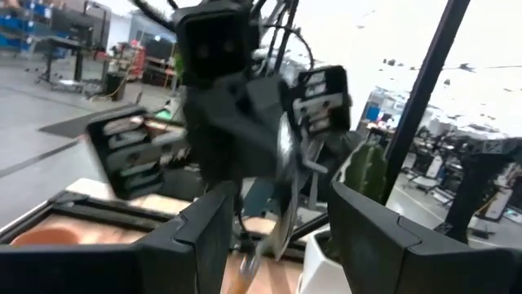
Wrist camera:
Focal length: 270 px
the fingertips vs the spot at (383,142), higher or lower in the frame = lower
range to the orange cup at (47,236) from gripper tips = 17 inches
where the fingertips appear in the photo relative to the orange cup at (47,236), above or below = above
